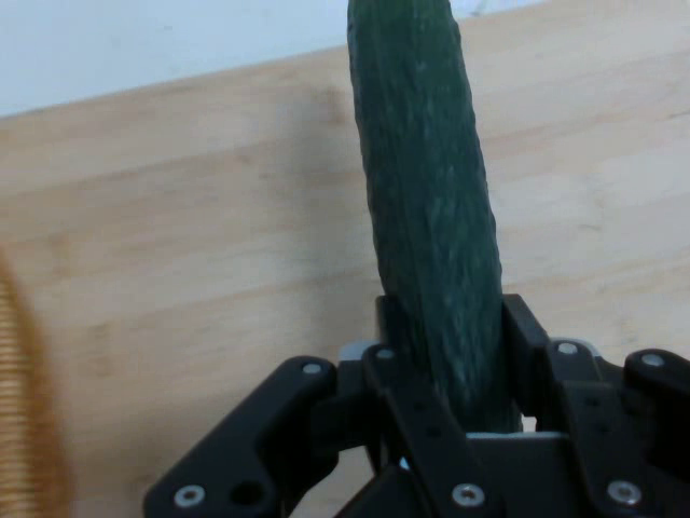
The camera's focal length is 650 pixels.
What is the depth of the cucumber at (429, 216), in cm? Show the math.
Real span ≈ 3.3 cm
Endpoints: (372, 224), (491, 208)
Span in the image = √((491 - 372)² + (224 - 208)²) = 120 px
Distance from the camera = focal length × real span / span in the image = 650 × 3.3 / 120 = 17.9 cm
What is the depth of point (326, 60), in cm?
33.2
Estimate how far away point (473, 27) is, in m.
0.34
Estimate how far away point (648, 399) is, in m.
0.14
